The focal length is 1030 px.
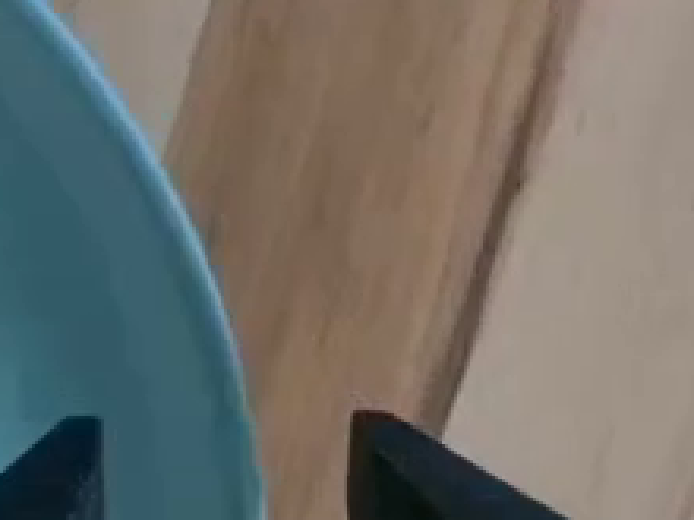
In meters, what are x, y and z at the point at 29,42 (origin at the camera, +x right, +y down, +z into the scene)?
(-0.036, -0.025, 0.112)

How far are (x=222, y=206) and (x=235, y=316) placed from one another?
0.56 inches

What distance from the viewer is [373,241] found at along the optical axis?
0.429 feet

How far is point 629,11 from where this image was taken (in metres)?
0.131

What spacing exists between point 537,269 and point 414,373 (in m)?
0.020

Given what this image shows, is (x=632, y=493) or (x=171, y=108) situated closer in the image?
(x=171, y=108)

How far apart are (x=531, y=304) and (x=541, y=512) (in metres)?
0.054

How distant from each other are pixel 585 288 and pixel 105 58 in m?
0.067

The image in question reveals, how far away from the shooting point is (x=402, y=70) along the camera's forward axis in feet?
0.415

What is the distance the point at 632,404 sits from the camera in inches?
5.63

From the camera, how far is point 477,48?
0.128m

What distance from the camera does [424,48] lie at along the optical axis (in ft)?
0.415

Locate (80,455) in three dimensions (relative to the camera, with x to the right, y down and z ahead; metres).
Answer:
(-0.024, 0.018, 0.089)

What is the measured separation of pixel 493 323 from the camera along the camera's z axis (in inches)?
5.37

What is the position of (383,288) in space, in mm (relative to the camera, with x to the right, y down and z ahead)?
(4, 4, 132)

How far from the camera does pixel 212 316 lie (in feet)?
0.400

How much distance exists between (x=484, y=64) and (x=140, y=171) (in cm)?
4.3

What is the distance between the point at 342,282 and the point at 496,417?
0.028 metres

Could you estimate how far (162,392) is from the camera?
0.124 m
